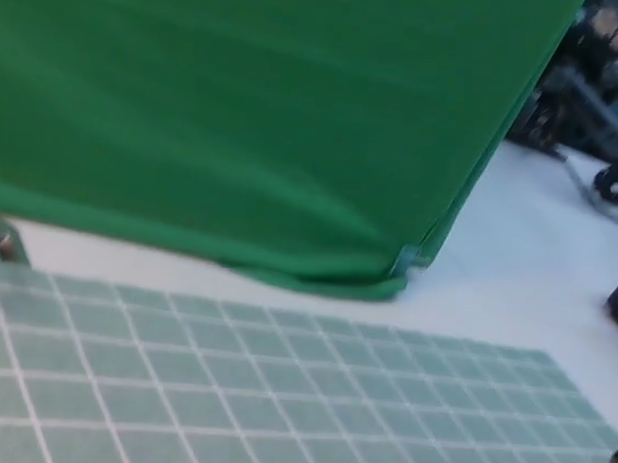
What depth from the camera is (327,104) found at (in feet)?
2.605

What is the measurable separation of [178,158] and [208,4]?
0.400ft

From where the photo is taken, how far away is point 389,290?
951 mm

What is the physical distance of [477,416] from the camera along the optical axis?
84.1 centimetres

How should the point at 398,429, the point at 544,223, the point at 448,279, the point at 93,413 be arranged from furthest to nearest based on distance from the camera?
the point at 544,223 > the point at 448,279 > the point at 398,429 > the point at 93,413

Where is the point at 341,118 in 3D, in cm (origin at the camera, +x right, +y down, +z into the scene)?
(2.7, -9.3, 80.9)

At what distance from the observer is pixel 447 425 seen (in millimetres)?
802

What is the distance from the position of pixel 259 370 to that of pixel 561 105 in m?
1.220

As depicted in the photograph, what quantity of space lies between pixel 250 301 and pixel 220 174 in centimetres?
12.2

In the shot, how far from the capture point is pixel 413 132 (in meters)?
0.857

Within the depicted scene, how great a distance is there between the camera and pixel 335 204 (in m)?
0.861

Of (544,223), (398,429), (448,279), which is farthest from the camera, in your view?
(544,223)

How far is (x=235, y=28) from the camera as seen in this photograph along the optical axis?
716 mm

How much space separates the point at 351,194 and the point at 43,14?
0.323 metres

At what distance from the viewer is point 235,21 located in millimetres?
712

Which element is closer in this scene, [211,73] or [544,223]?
[211,73]

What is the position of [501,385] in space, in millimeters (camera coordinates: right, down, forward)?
(181, 145, 918)

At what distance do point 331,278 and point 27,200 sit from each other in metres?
0.305

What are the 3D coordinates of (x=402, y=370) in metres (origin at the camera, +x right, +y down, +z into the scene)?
(0.082, 0.122, 0.851)

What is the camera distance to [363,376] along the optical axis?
2.669 ft

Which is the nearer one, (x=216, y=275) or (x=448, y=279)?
(x=216, y=275)

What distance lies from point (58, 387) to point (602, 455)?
506 millimetres

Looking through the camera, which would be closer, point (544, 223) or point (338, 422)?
point (338, 422)
